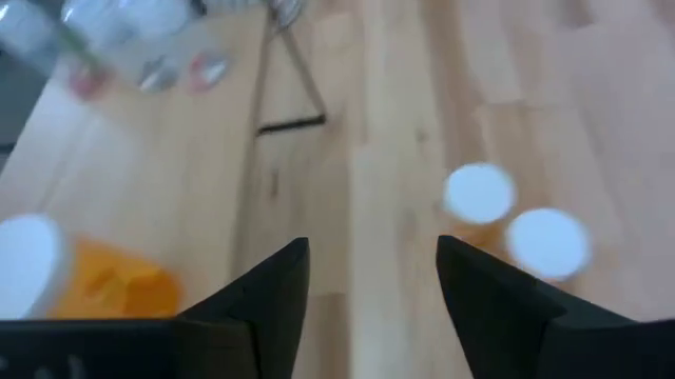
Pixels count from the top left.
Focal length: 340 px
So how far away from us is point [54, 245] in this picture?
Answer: Close to 0.114 meters.
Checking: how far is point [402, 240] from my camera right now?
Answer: Around 0.302 meters.
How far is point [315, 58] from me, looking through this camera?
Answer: It's 0.432 meters away.
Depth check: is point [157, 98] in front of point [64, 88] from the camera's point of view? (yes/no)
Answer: Yes.
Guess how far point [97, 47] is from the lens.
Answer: About 0.210 meters from the camera.
